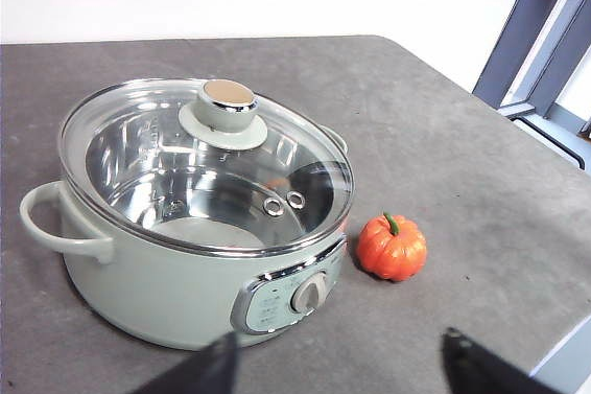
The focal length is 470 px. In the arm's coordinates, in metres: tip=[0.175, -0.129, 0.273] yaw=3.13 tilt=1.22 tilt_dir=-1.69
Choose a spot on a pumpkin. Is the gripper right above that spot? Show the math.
Pumpkin: at (391, 246)
Going straight down, the gripper lands: below the image
Offset right in the image: about 0.116 m
Offset up in the image: about 0.314 m
Image right, in the arm's axes = (cos(yaw), sin(yaw)) = (cos(3.13), sin(3.13)) = (-1.000, 0.012)
Image up, in the arm's axes = (-sin(yaw), cos(yaw)) = (-0.012, -1.000)
Move = offset right * image right + offset up * image up = 0.116 * (-1.000, 0.012) + 0.314 * (-0.012, -1.000) = (-0.120, -0.313) m
Goal = tip + move = (0.175, -0.129) + (-0.120, -0.313) = (0.055, -0.442) m
Distance to move = sqrt((-0.120)^2 + (-0.313)^2) = 0.335 m
Lined up (within 0.02 m)? 0.335 >= 0.02, so no
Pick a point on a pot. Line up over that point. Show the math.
Pot: at (203, 195)
Going straight down, the gripper lands: below the image
Offset right in the image: about -0.094 m
Offset up in the image: about 0.340 m
Image right, in the arm's axes = (cos(yaw), sin(yaw)) = (cos(3.13), sin(3.13)) = (-1.000, 0.012)
Image up, in the arm's axes = (-sin(yaw), cos(yaw)) = (-0.012, -1.000)
Move = offset right * image right + offset up * image up = -0.094 * (-1.000, 0.012) + 0.340 * (-0.012, -1.000) = (0.090, -0.341) m
Goal = tip + move = (0.175, -0.129) + (0.090, -0.341) = (0.265, -0.470) m
Distance to move = sqrt(0.090^2 + (-0.341)^2) = 0.353 m
Lined up before moving (within 0.02 m)? 0.353 >= 0.02, so no
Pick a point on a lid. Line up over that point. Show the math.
Lid: at (201, 165)
Going straight down, the gripper lands: below the image
Offset right in the image: about -0.098 m
Offset up in the image: about 0.339 m
Image right, in the arm's axes = (cos(yaw), sin(yaw)) = (cos(3.13), sin(3.13)) = (-1.000, 0.012)
Image up, in the arm's axes = (-sin(yaw), cos(yaw)) = (-0.012, -1.000)
Move = offset right * image right + offset up * image up = -0.098 * (-1.000, 0.012) + 0.339 * (-0.012, -1.000) = (0.094, -0.340) m
Goal = tip + move = (0.175, -0.129) + (0.094, -0.340) = (0.269, -0.469) m
Distance to move = sqrt(0.094^2 + (-0.340)^2) = 0.353 m
Lined up before moving (within 0.02 m)? 0.353 >= 0.02, so no
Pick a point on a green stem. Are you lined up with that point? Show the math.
Green stem: at (393, 223)
Going straight down, the gripper lands: below the image
Offset right in the image: about 0.116 m
Offset up in the image: about 0.340 m
Image right, in the arm's axes = (cos(yaw), sin(yaw)) = (cos(3.13), sin(3.13)) = (-1.000, 0.012)
Image up, in the arm's axes = (-sin(yaw), cos(yaw)) = (-0.012, -1.000)
Move = offset right * image right + offset up * image up = 0.116 * (-1.000, 0.012) + 0.340 * (-0.012, -1.000) = (-0.120, -0.339) m
Goal = tip + move = (0.175, -0.129) + (-0.120, -0.339) = (0.055, -0.468) m
Distance to move = sqrt((-0.120)^2 + (-0.339)^2) = 0.360 m
Lined up (within 0.02 m)? 0.360 >= 0.02, so no
